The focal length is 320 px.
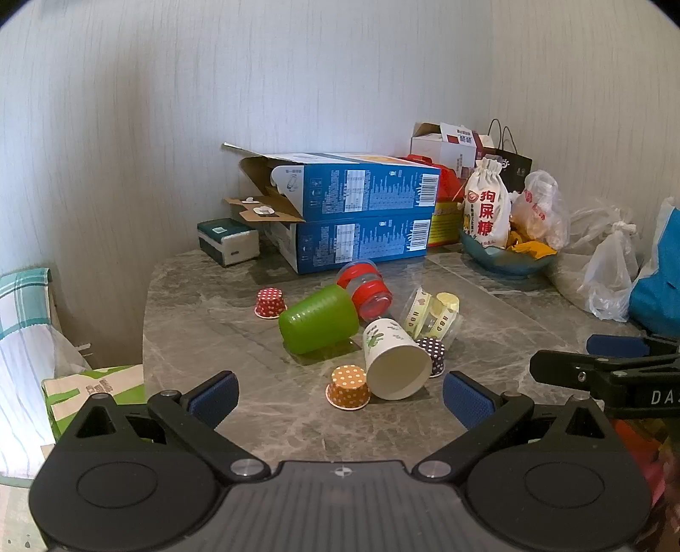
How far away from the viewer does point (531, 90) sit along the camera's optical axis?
2.473 feet

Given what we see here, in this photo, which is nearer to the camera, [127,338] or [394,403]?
[394,403]

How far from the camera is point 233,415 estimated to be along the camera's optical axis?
0.30m

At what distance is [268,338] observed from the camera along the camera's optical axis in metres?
0.42

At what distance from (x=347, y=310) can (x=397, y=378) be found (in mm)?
108

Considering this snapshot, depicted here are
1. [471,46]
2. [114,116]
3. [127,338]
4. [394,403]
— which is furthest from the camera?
[471,46]

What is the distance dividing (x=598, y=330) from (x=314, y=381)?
534mm

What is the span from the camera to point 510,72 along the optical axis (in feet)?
2.58

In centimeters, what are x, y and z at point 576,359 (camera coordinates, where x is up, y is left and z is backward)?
(-3.0, -12.4, -13.1)

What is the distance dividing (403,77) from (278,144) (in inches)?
16.92

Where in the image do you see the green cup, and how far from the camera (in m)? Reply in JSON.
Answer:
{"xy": [319, 319], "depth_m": 0.375}

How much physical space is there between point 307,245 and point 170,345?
292mm

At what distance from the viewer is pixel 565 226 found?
553 millimetres

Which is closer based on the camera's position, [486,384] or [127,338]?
[486,384]

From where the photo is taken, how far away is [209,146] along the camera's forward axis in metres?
0.60

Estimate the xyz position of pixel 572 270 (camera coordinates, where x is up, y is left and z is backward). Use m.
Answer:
(0.068, -0.502, -0.549)

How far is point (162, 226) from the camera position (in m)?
0.63

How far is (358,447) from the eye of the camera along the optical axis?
11.00 inches
